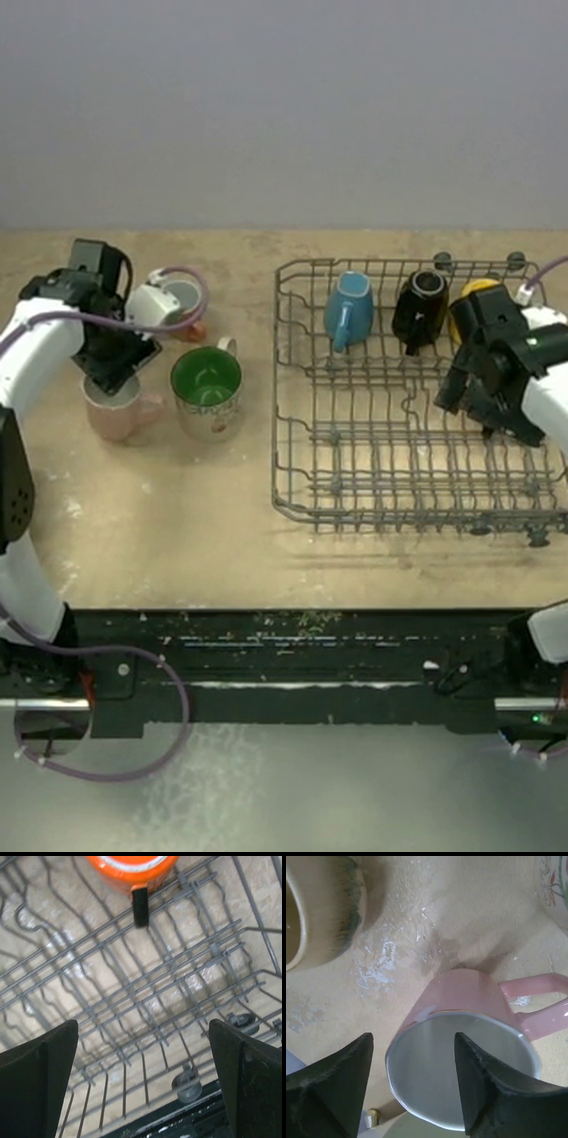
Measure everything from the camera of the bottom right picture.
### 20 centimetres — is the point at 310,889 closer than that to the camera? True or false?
True.

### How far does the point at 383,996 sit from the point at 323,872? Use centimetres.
Approximately 14.2 centimetres.

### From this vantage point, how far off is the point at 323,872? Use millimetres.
131 millimetres from the camera.

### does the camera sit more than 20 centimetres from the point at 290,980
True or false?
True.

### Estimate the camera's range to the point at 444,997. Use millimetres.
That's 152 millimetres.

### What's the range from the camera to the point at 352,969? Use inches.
Looks like 9.6 inches.

